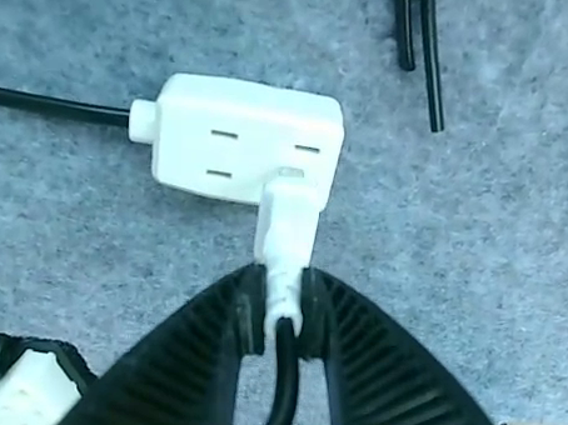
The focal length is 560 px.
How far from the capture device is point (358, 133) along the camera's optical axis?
16.7 cm

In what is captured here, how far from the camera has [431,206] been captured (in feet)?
0.59

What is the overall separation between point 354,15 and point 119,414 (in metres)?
0.11

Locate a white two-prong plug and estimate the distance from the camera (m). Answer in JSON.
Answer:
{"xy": [285, 233], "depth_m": 0.138}

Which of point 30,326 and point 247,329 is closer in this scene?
point 247,329

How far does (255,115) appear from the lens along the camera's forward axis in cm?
14.7

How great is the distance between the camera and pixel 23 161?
0.18m

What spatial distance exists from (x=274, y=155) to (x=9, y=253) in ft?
0.33

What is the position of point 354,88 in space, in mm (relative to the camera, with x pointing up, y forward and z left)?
(36, 160, -20)

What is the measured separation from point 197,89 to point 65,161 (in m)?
0.05

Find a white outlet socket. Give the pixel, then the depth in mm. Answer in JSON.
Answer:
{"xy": [238, 135], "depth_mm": 150}

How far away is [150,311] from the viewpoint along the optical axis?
20.5 cm

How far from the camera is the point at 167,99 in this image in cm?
14.8

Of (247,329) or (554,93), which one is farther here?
(554,93)

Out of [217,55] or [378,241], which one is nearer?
[217,55]

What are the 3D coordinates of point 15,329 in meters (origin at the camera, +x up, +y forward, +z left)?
(-0.041, 0.209, 0.094)

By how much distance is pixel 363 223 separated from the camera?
0.18m

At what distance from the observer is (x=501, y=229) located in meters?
0.18
